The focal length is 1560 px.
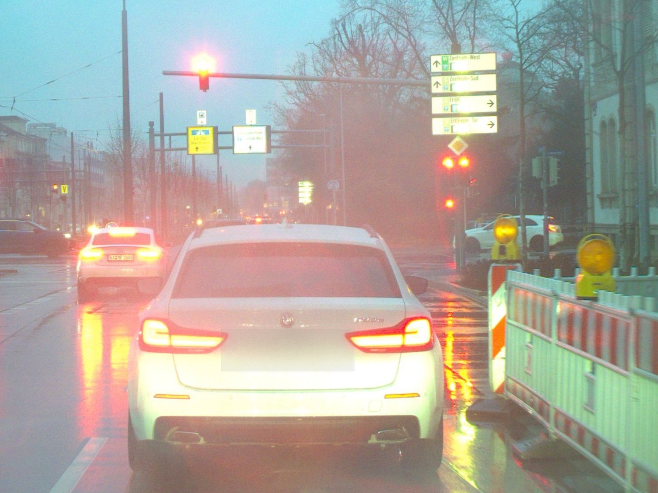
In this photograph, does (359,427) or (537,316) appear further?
(537,316)

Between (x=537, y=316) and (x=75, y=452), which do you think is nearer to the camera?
(x=75, y=452)

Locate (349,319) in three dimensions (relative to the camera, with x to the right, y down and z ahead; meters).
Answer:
(0.11, 0.37, 8.03)

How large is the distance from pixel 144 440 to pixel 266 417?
2.19 feet

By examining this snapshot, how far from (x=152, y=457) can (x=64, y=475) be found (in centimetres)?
45

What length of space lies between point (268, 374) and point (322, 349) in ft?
1.01

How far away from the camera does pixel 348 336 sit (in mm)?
8010

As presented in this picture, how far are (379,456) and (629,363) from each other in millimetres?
1381

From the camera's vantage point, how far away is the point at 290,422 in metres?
7.93

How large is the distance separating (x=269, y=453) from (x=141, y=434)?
0.66 meters

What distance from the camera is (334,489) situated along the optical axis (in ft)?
26.0

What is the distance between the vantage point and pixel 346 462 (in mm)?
7994

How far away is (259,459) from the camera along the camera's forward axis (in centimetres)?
801

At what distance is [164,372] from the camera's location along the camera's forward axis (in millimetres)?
8024

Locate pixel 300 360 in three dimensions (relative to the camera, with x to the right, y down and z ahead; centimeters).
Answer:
(-14, 58, 799)

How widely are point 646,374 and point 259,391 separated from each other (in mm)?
1940

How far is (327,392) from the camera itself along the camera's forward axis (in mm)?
8016

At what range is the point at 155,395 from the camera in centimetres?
803

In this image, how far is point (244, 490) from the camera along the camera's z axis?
7.92m

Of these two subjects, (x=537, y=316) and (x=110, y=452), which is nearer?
(x=110, y=452)

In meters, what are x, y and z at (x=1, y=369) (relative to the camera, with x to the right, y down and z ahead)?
(-1.64, 0.61, 7.79)
